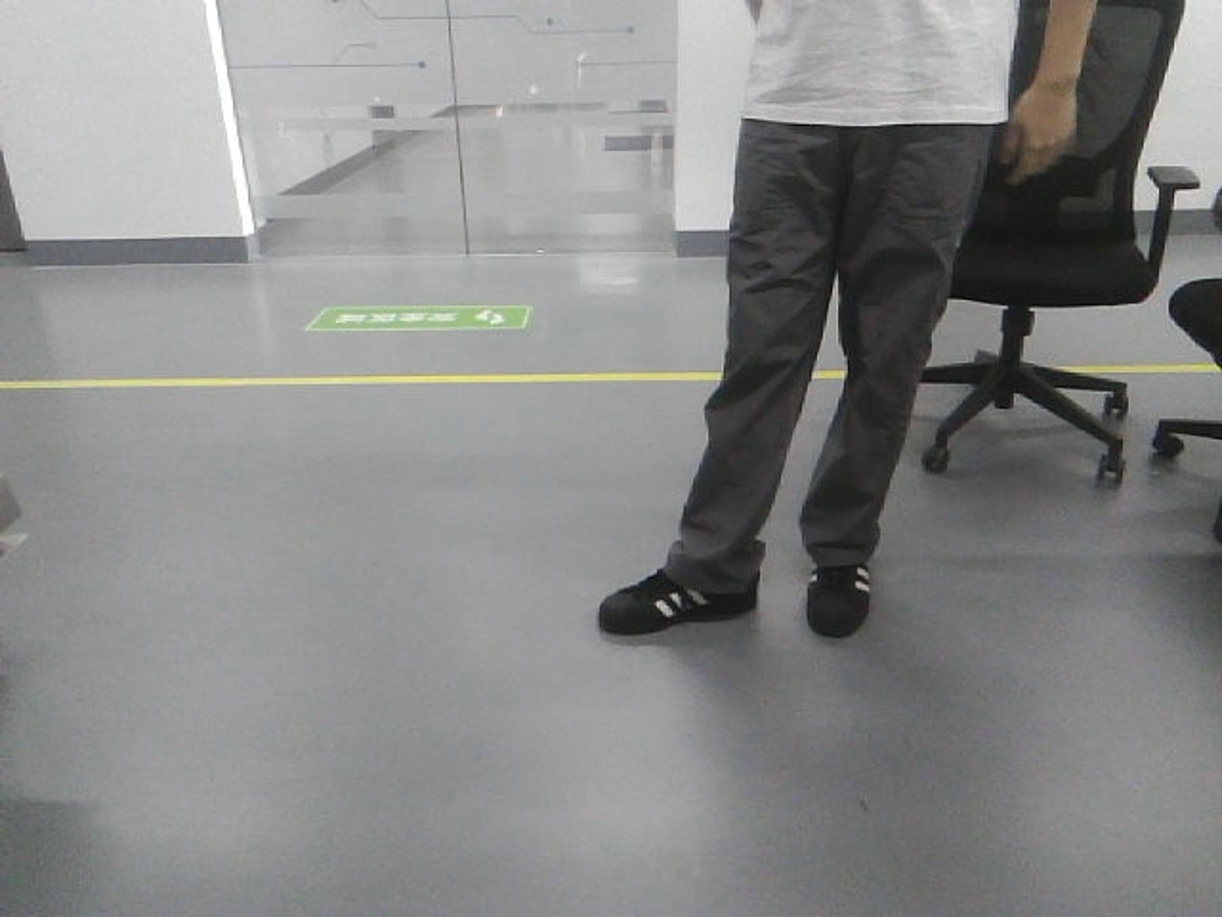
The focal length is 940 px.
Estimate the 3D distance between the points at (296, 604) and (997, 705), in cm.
120.2
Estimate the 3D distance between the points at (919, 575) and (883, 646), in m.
0.25
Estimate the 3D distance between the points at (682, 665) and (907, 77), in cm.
94.2
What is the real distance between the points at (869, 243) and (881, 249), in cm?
1.9
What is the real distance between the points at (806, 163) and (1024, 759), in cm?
90.8
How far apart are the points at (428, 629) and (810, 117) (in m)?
1.04
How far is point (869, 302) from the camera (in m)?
1.47
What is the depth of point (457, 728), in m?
1.43
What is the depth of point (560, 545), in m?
1.89
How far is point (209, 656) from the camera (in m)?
1.61
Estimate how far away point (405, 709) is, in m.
1.44
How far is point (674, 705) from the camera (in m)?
1.45
